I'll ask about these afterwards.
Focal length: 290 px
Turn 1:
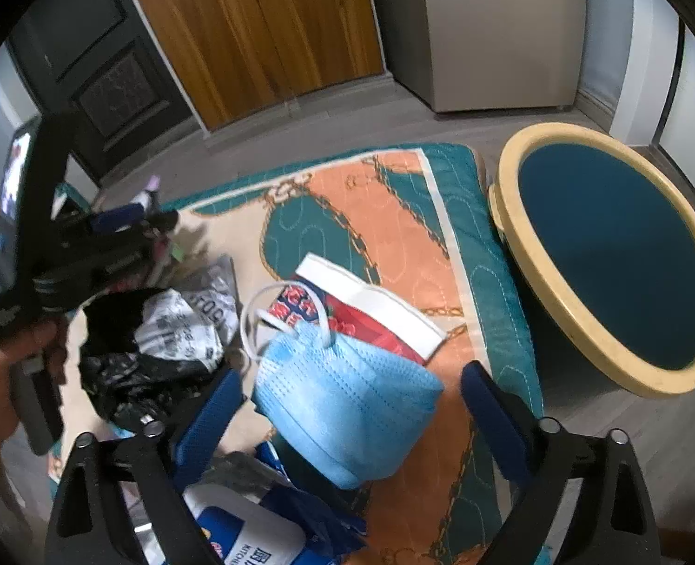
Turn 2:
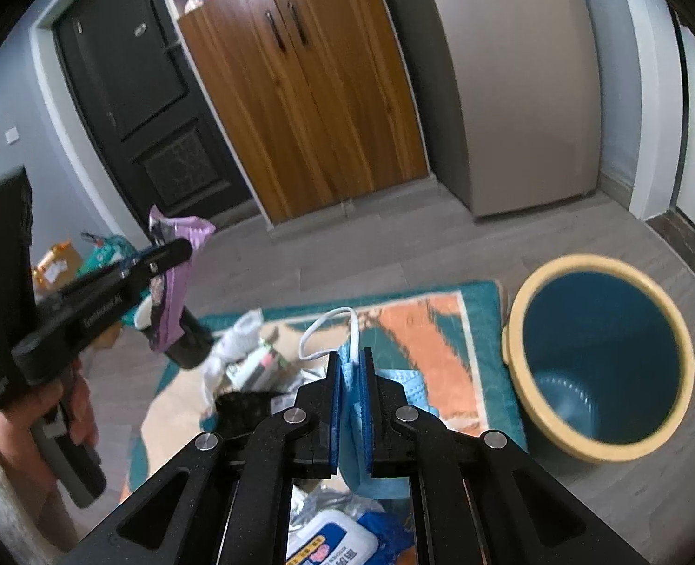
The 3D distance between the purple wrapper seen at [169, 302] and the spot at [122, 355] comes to 44 inches.
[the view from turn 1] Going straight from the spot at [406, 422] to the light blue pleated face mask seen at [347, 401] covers 1 inch.
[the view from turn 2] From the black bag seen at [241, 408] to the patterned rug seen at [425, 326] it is 9 inches.
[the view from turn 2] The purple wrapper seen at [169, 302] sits 7 inches from the camera.
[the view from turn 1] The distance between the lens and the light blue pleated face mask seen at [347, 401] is 4 inches.
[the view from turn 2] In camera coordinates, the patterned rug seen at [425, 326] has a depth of 13 inches.
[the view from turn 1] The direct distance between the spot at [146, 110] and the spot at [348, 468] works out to 63 inches.
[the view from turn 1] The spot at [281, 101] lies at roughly 29 inches from the camera.
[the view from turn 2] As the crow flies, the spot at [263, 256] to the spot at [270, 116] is 20 inches.
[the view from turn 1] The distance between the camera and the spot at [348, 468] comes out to 4 inches.
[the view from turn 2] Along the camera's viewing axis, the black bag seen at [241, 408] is 10 inches out.
